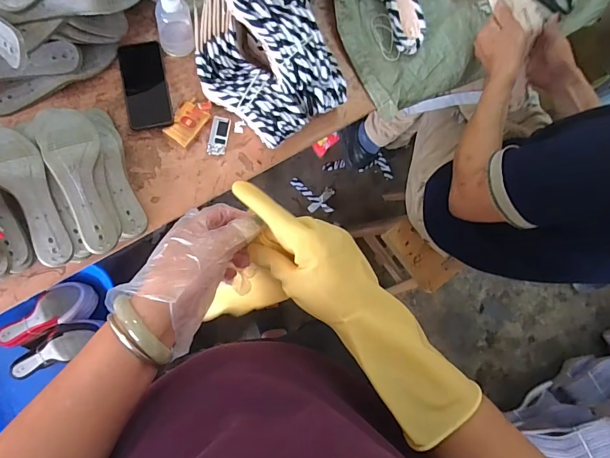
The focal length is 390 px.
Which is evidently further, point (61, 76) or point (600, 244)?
point (600, 244)

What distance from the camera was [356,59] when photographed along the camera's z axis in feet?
2.474

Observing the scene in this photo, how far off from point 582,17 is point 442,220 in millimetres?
527

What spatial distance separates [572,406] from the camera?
134.0cm

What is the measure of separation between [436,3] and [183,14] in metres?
0.506

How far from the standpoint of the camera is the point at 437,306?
58.69 inches

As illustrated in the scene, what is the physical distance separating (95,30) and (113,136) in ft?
0.597

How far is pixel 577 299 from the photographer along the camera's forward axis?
1.580m

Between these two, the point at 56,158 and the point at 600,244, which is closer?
the point at 56,158

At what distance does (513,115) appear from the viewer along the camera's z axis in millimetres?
848

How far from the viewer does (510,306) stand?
5.016 feet

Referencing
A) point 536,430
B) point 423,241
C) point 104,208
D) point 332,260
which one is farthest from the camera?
point 536,430

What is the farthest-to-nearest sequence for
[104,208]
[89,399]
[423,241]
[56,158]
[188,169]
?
[423,241] > [188,169] > [104,208] > [56,158] > [89,399]

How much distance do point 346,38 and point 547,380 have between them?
1379mm

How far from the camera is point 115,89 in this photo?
66.8 cm

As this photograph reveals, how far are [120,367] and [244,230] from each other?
153 mm

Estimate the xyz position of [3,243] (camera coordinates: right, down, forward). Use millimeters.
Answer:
(-452, 21, 535)

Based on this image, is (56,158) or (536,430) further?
(536,430)

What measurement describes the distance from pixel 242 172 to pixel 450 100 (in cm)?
54.5

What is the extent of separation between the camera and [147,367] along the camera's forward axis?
30.2cm

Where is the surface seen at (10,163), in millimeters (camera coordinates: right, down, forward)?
(-428, -95, 520)

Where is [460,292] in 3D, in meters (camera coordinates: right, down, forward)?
(0.572, 0.236, 1.513)

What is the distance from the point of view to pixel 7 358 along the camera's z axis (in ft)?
3.933
